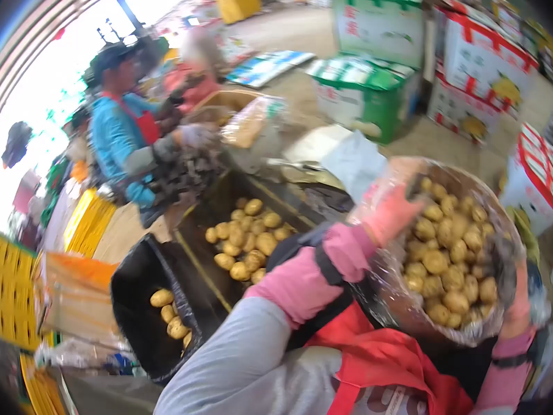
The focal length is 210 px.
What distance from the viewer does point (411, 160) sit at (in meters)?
0.503

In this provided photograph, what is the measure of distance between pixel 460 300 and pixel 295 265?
459mm

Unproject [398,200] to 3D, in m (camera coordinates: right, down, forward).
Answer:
(0.188, -0.012, 0.288)

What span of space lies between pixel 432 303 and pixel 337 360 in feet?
1.217

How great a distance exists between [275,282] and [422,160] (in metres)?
0.520

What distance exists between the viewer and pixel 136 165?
0.606 metres

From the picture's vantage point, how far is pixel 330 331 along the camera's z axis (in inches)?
13.53

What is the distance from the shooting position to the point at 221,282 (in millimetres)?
989

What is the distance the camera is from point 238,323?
24.9cm

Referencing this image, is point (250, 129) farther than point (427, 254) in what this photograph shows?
Yes

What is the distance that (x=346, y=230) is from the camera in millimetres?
306

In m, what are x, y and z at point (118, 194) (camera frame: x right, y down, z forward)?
(-0.752, -0.069, 0.803)

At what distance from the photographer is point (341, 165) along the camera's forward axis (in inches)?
31.45

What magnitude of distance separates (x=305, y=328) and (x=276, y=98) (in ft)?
2.946

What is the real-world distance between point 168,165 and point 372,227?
823 mm

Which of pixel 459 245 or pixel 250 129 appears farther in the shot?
pixel 250 129

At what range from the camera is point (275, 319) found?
27.0cm

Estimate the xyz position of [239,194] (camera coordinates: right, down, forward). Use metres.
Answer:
(-0.169, -0.060, 0.975)

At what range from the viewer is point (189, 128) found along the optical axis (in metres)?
0.614

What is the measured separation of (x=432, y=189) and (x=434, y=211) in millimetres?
107
